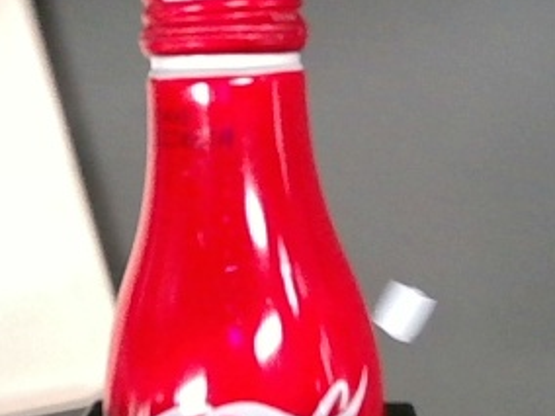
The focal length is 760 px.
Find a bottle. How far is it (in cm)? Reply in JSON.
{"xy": [245, 405], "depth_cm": 11.4}
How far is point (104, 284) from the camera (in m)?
0.411
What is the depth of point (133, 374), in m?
0.121
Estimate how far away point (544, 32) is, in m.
0.386
